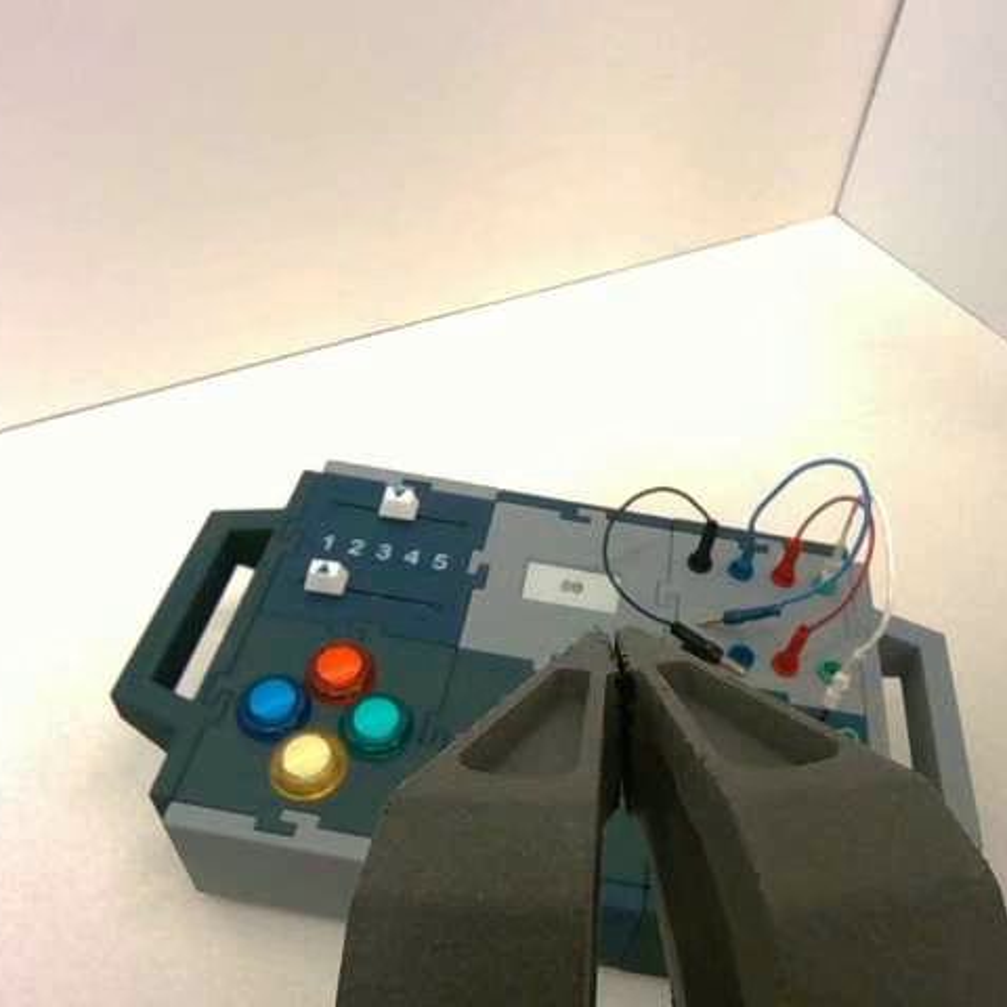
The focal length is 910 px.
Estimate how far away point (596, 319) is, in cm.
77.5
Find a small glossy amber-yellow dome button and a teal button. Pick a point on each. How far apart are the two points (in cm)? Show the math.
Small glossy amber-yellow dome button: at (305, 766), depth ≈ 38.2 cm
Teal button: at (376, 724), depth ≈ 39.9 cm
Gap across the image ≈ 3.0 cm
Depth gap = 39.9 - 38.2 = 1.7 cm
Distance = √(gap across the image² + depth gap²) = √(3.0² + 1.7²) = 3.4 cm
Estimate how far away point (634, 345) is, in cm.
75.7
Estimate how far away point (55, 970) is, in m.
0.406
